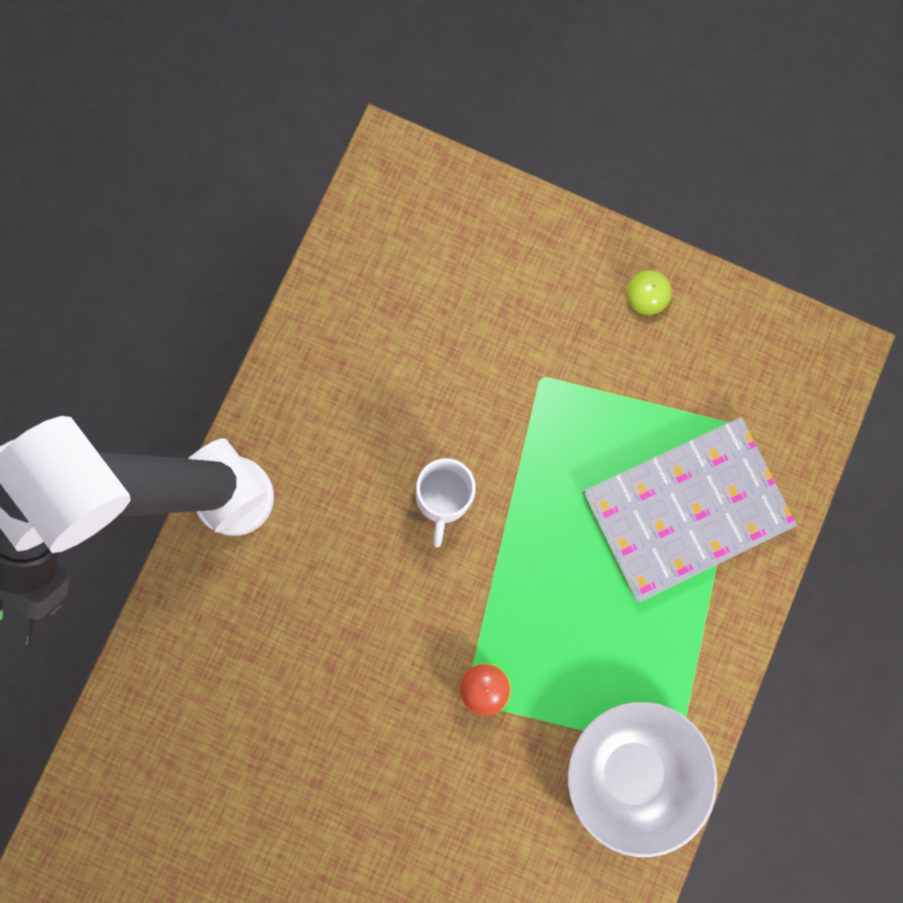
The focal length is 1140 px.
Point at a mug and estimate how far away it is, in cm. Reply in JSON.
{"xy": [444, 493], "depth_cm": 153.8}
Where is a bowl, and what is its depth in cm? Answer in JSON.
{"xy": [642, 779], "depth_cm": 149.2}
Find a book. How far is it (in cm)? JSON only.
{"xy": [688, 509], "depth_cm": 152.9}
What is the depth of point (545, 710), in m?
1.504
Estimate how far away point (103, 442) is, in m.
2.446
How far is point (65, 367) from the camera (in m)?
2.467
